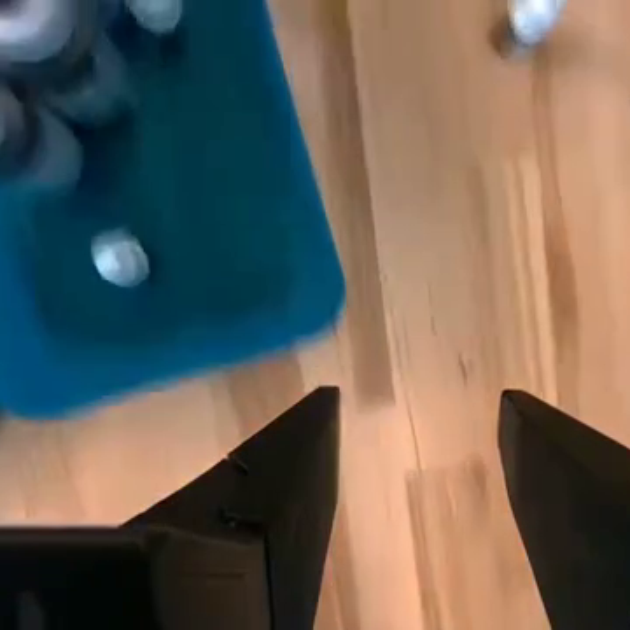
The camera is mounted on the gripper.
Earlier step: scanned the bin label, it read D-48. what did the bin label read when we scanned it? The bin label read D-48.
How close are the fingertips to the teal box at column 167, row 263, distance-wise? I need it in inches. Looks like 7.3 inches.
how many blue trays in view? Just one.
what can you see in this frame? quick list A blue tray holding some silvery-white objects, another silvery object outside it, a wooden surface and two dark gripper fingers.
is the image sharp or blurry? It's fairly blurry, especially around the objects at the top left.
